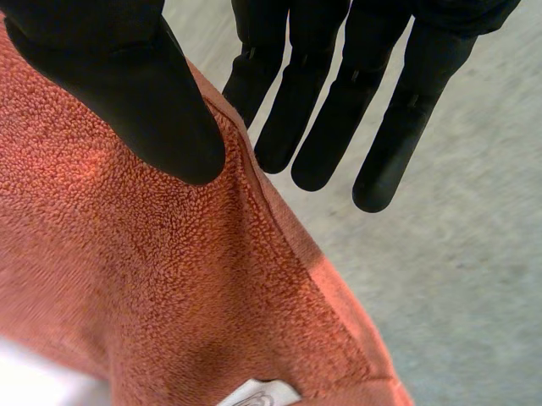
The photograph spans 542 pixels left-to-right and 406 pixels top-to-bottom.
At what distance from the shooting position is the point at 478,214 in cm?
55.7

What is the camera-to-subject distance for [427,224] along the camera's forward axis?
0.602 m

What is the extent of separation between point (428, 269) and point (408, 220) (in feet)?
0.347

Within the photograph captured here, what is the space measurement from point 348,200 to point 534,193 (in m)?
0.294

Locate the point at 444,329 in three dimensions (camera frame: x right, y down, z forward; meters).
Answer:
(0.350, 0.257, 0.657)

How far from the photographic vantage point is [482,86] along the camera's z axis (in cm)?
49.3

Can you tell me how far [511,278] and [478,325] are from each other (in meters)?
0.117

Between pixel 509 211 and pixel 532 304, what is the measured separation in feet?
0.578

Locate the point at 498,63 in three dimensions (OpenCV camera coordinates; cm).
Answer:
(33.2, -19.7, 47.6)

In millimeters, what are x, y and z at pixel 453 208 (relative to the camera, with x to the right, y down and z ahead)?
(320, 14, 572)

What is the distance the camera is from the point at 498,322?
60.5 centimetres

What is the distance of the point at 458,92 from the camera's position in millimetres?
510

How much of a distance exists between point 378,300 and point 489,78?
0.456m

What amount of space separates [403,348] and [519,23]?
621 millimetres

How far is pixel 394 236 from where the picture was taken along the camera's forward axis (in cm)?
63.8

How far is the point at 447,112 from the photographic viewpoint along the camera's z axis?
525mm

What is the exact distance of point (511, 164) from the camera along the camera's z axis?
51.3 centimetres

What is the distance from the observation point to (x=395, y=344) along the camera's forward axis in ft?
2.360
